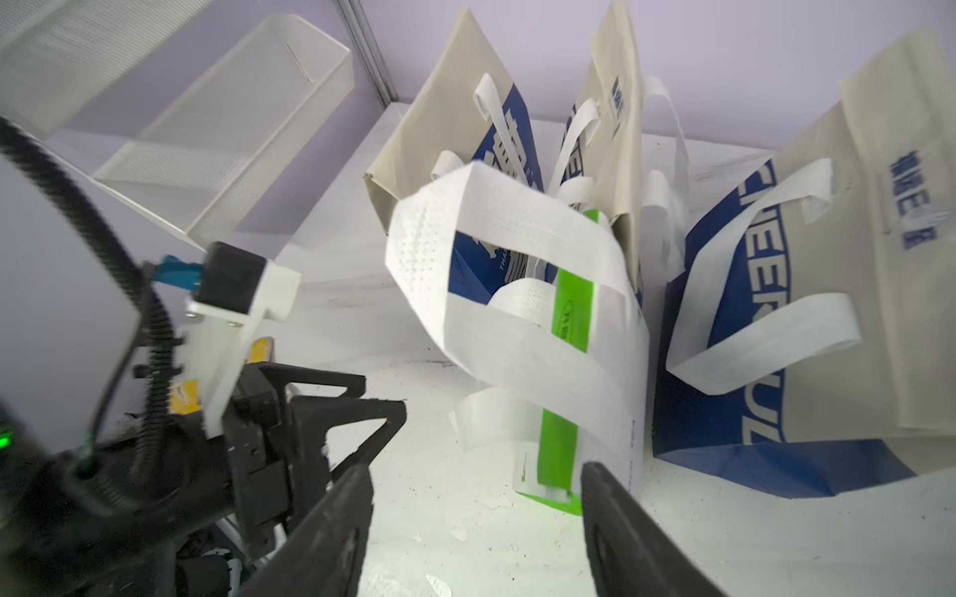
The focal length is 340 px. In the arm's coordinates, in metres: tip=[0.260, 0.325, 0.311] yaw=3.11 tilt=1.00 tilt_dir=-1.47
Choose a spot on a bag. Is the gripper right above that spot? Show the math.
Bag: at (804, 403)
Where the gripper would land: (534, 495)
Error right in the image ≈ 0.148 m
Error up in the image ≈ 0.036 m
Image right, in the arm's axes = (cos(yaw), sin(yaw)) = (cos(3.11), sin(3.11)) = (-1.000, 0.032)
Image up, in the arm's axes = (-sin(yaw), cos(yaw)) = (-0.032, -1.000)
Move = error right × image right + error up × image up = 0.148 × (-1.000, 0.032) + 0.036 × (-0.032, -1.000) = (-0.149, -0.031) m
Goal = tip + move = (0.260, 0.325) + (-0.149, -0.031) = (0.111, 0.294) m
Distance to move = √((-0.149)² + (-0.031)²) = 0.152 m
Lined up (within 0.02 m)? 0.152 ≥ 0.02, so no
